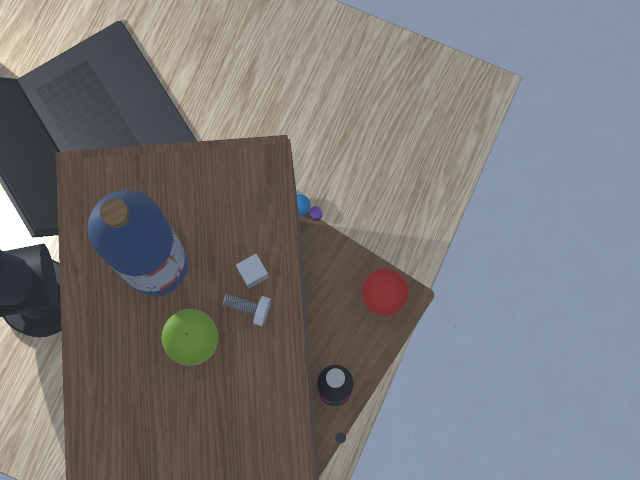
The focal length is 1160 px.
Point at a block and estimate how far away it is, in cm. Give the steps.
Pixel: (252, 271)
Opposite edges: (245, 259), (259, 282)
Span in pixels = √((259 − 245)² + (282 − 259)²) = 27 px
Actual span ≈ 3.6 cm
Depth = focal length × actual span / span in pixels = 1160 × 3.6 / 27 = 154.7 cm
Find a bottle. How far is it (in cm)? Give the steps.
Pixel: (335, 385)
Opposite edges: (317, 385), (352, 385)
Span in pixels = 352 − 317 = 35 px
Actual span ≈ 5.8 cm
Depth = focal length × actual span / span in pixels = 1160 × 5.8 / 35 = 192.2 cm
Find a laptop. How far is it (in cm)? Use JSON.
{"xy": [78, 115], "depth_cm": 215.7}
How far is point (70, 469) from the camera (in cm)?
150.6
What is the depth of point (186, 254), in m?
1.55
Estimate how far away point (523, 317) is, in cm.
278.1
